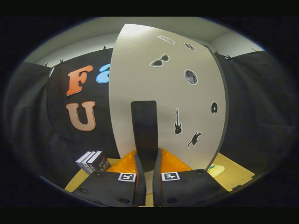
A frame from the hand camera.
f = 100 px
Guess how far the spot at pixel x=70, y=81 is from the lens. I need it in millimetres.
686 millimetres
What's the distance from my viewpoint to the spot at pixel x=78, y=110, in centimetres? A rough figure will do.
69 centimetres
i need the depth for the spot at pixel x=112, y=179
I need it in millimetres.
64 millimetres
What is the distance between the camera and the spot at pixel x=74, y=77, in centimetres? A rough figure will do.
69 centimetres
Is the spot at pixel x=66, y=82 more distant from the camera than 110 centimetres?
no
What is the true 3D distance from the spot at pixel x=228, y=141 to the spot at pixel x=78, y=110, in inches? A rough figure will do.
60 inches
